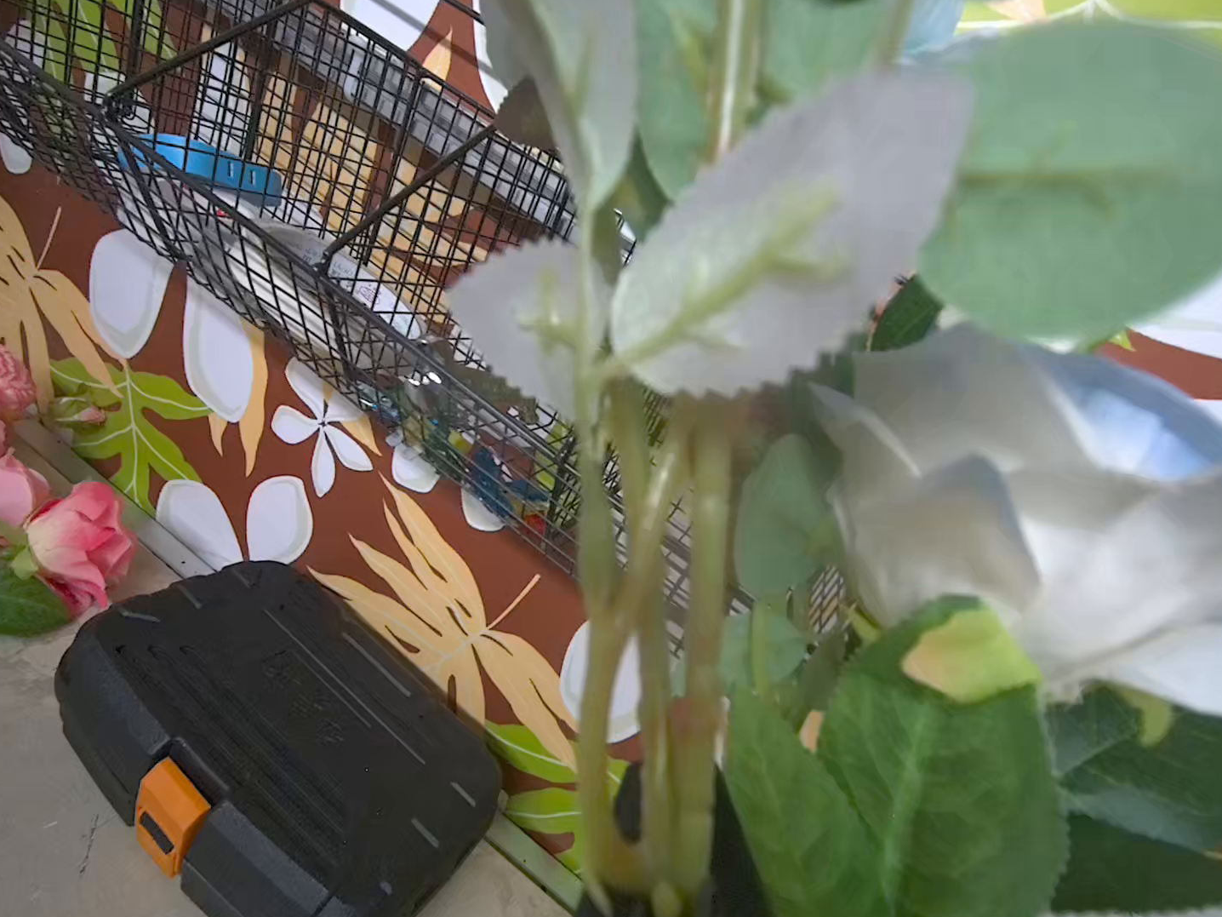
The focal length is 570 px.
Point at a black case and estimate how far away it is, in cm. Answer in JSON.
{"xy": [230, 673], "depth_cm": 34.3}
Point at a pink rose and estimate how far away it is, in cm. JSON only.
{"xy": [82, 546], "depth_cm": 38.5}
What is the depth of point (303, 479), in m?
0.459
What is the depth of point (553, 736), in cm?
43.3
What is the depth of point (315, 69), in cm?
36.3
